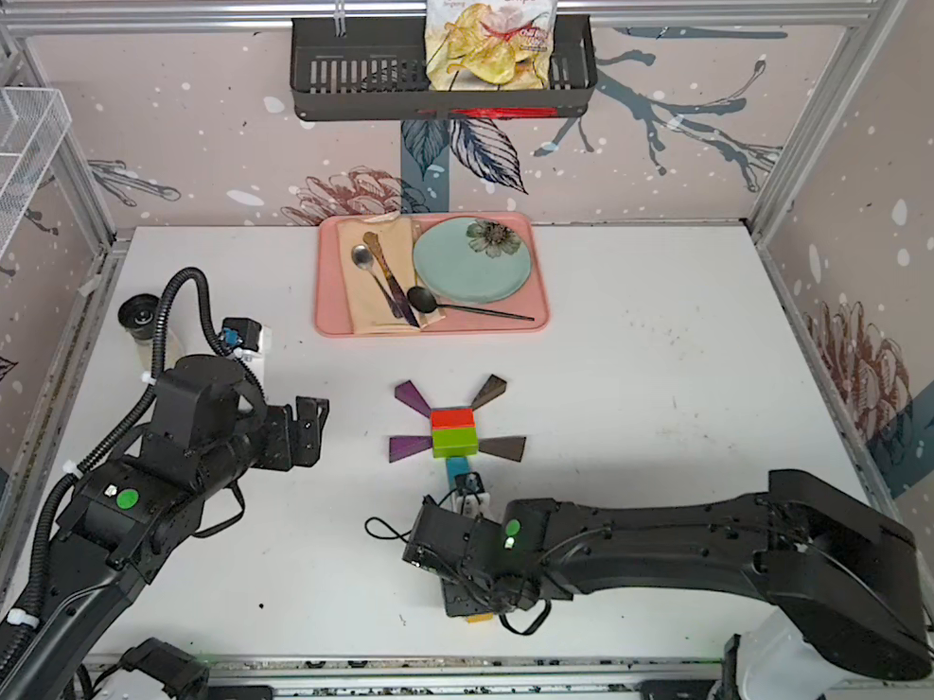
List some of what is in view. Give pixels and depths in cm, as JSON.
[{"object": "green rectangular block", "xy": [450, 441], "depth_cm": 94.4}, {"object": "dark brown wedge", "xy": [494, 386], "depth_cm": 99.2}, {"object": "mint green flower plate", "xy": [468, 259], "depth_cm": 117.7}, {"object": "iridescent gold purple knife", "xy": [370, 236], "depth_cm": 121.0}, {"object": "black spoon", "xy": [419, 298], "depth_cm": 111.5}, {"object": "silver spoon", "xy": [362, 256], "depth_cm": 116.5}]
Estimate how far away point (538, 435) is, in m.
0.968
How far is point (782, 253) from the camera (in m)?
1.245
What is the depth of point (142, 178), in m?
1.191
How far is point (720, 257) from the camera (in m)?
1.199
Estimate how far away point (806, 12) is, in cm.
94.0
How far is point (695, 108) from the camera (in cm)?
109.8
